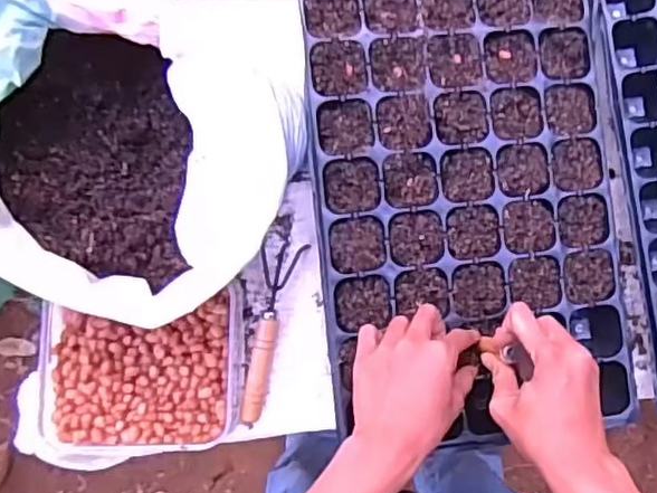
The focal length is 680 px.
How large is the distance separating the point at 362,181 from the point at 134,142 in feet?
0.61

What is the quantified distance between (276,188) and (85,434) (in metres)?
0.27

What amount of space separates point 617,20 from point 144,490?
122.3 cm

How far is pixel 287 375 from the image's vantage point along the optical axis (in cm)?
65.0

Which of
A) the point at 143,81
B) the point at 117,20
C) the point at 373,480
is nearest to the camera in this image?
the point at 373,480

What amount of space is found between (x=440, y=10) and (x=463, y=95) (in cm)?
8.1

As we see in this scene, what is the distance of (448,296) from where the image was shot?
604 millimetres

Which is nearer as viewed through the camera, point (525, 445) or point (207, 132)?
point (525, 445)

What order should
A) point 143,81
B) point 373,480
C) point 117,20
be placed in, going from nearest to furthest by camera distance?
point 373,480
point 117,20
point 143,81

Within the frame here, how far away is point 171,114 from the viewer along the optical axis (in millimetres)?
581

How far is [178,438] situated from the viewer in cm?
61.6

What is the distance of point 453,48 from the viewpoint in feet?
1.99

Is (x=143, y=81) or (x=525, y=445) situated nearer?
(x=525, y=445)

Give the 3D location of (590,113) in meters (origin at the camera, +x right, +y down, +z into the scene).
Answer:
(0.244, -0.124, 0.601)

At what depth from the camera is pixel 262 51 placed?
58.5 centimetres

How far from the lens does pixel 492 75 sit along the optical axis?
23.76 inches

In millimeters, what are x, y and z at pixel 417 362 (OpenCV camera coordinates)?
(69, 88, 515)

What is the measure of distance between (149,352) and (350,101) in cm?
27.8

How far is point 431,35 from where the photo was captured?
0.61 metres

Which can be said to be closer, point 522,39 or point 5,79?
point 5,79

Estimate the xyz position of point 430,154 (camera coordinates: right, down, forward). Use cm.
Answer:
(9.3, -8.3, 60.8)

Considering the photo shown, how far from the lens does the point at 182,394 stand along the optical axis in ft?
2.06

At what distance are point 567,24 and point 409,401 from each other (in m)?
0.37
